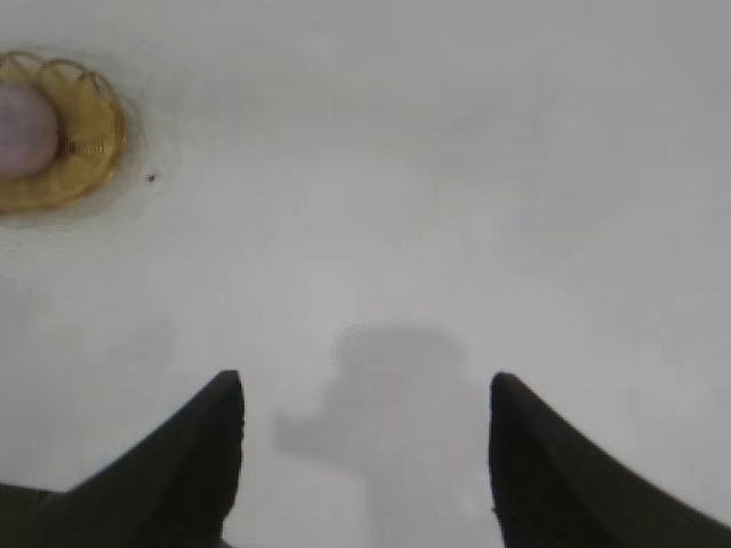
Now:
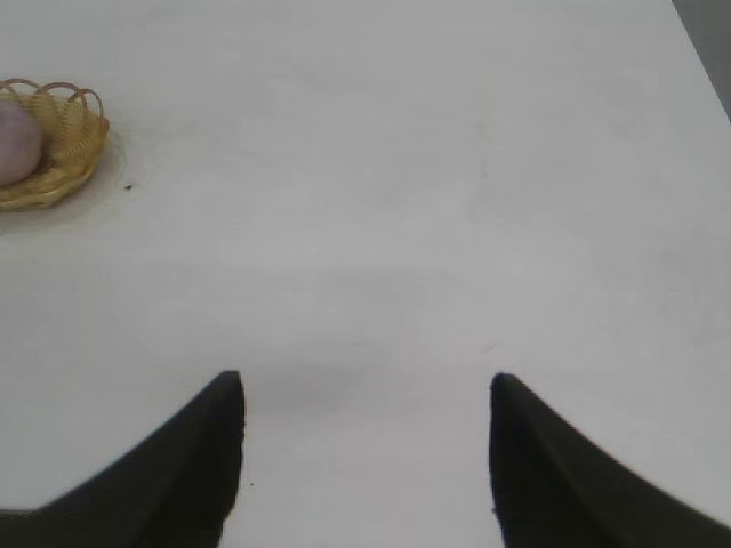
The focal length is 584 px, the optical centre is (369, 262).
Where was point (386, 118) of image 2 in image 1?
[421, 101]
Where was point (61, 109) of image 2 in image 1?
[71, 85]
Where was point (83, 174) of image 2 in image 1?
[104, 171]
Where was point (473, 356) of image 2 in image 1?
[468, 405]
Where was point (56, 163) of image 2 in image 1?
[75, 149]
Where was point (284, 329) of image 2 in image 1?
[299, 360]
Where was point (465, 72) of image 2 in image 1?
[521, 34]
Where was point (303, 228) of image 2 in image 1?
[322, 246]
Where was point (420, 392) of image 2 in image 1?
[415, 435]
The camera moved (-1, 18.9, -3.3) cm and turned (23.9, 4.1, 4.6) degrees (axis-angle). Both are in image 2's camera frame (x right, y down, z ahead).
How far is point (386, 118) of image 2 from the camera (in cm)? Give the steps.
In image 1: (421, 101)
Lens distortion: small
Corrected for the turn = (421, 101) rotated by (-23.9, -4.1, -4.6) degrees = (375, 347)
Parallax in y = 347 - 118 = 229 px
Pixels from centre = 347 - 262 = 85 px
Depth = (focal length * move down - pixels from centre * move ahead) / parallax = (584 * 18.9 - 85 * (-3.3)) / 229 = (11037.6 - (-280.5)) / 229 = 11318.1 / 229 = 49.4 cm
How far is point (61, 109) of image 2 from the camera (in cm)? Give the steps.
In image 1: (71, 85)
Lens distortion: small
Corrected for the turn = (71, 85) rotated by (-23.9, -4.1, -4.6) degrees = (22, 358)
Parallax in y = 358 - 109 = 249 px
Pixels from centre = 358 - 262 = 96 px
Depth = (focal length * move down - pixels from centre * move ahead) / parallax = (584 * 18.9 - 96 * (-3.3)) / 249 = (11037.6 - (-316.8)) / 249 = 11354.4 / 249 = 45.6 cm
